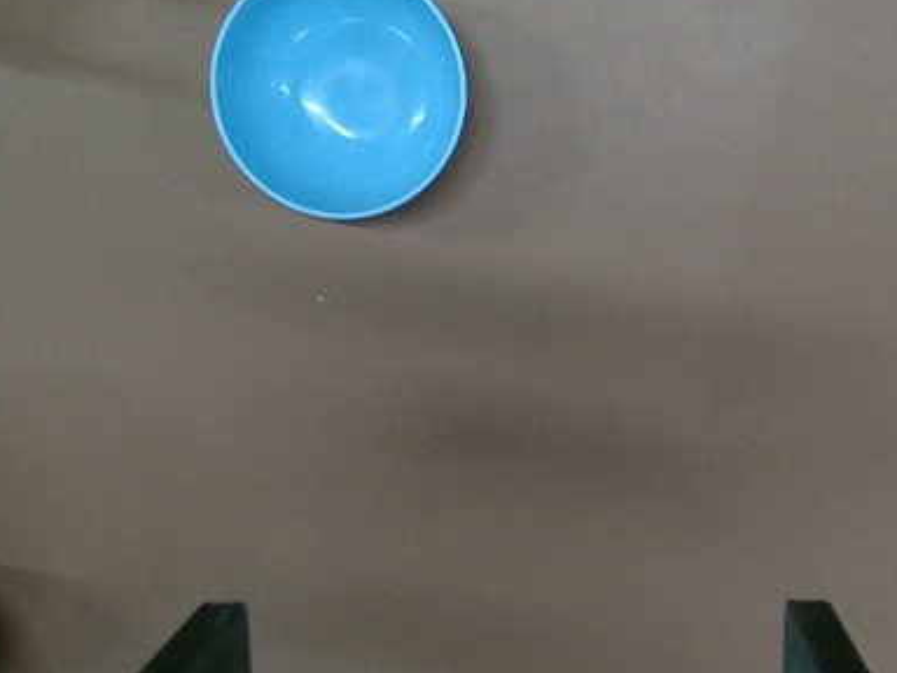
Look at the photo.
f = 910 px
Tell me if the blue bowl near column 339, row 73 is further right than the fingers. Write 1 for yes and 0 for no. 0
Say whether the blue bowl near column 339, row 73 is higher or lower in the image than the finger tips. higher
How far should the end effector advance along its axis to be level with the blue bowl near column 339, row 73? 35.5 centimeters
